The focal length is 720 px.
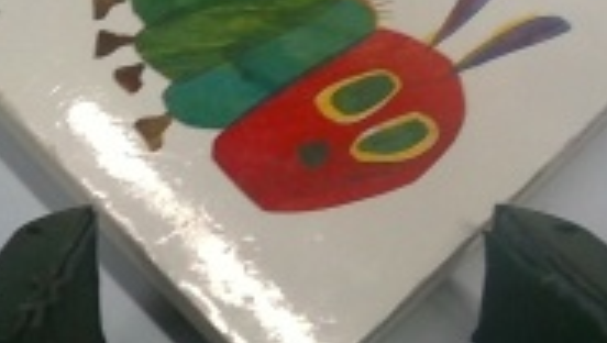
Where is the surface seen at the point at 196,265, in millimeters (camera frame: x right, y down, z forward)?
(-14, 12, 92)

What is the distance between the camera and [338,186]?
0.099 meters

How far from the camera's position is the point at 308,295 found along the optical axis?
9.1 centimetres

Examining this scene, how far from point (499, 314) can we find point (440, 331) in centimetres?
2.6

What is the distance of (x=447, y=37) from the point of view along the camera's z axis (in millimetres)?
116

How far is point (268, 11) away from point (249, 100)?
0.020m

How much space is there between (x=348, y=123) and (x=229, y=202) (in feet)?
0.070

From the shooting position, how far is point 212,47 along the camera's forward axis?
0.113m

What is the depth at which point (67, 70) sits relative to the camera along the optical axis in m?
0.109

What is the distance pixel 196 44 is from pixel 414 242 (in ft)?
0.151

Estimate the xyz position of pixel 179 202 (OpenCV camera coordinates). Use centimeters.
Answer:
(-1.7, 0.4, 9.6)

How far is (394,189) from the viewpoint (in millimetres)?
99

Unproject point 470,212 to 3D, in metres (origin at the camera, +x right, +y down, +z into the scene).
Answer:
(0.022, 0.006, 0.099)

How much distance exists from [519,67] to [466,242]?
0.032 meters

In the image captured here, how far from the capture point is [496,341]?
0.281ft

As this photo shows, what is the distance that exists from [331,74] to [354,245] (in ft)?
0.094

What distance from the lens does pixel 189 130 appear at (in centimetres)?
10.3

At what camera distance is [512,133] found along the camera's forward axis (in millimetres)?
106
